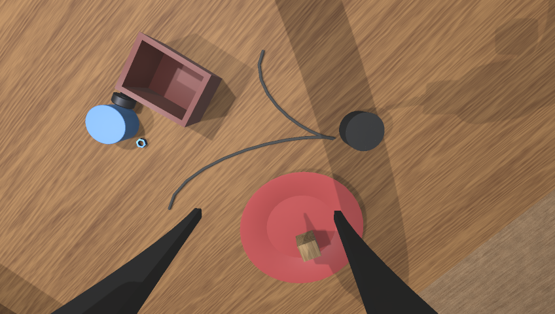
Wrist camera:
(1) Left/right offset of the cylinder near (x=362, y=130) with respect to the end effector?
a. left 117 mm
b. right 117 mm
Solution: b
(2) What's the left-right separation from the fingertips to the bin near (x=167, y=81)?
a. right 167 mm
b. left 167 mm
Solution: b
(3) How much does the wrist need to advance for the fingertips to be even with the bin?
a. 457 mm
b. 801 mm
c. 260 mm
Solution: c
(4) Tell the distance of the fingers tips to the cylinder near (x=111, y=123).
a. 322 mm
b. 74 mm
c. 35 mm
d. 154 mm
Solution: a
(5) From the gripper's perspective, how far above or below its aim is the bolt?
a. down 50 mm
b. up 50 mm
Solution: b
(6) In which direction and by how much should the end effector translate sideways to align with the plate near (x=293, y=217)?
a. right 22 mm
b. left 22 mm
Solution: a
